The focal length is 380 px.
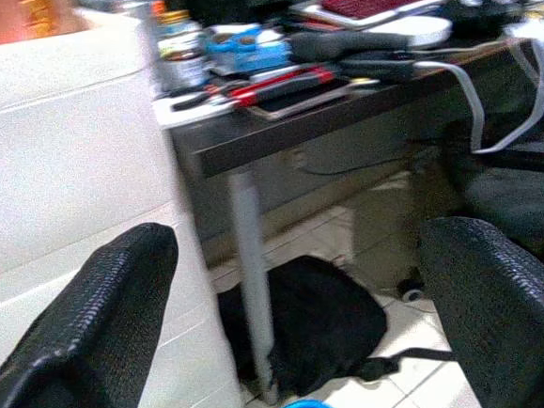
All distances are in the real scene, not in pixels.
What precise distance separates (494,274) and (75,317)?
7.2 centimetres

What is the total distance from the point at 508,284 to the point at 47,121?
1.120 ft

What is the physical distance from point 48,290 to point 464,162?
82.5cm

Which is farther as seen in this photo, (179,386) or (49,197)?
(179,386)

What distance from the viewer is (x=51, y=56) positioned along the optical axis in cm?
29.4

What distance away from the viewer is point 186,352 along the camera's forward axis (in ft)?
1.795

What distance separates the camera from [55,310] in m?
0.063

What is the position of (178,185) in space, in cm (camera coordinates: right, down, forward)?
(-10.0, -2.0, 41.7)

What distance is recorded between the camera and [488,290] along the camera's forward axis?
0.071 m

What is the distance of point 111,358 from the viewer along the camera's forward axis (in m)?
0.064

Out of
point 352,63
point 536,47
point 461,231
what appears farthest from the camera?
point 536,47

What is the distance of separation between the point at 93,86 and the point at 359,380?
0.839m

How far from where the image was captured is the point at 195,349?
0.558 meters

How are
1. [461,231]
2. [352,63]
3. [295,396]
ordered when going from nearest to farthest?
1. [461,231]
2. [352,63]
3. [295,396]

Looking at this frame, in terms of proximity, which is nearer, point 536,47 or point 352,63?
point 352,63

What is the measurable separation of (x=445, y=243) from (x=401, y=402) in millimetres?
899

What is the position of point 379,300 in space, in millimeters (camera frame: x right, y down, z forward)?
(296, 266, 1057)

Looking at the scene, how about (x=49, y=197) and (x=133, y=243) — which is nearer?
(x=133, y=243)

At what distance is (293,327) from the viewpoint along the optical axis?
902 millimetres

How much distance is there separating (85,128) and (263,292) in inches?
16.70

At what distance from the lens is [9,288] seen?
0.352 m

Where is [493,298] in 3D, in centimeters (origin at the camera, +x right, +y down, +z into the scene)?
(4.1, 1.7, 7.0)

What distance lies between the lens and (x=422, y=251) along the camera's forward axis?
9.8 cm
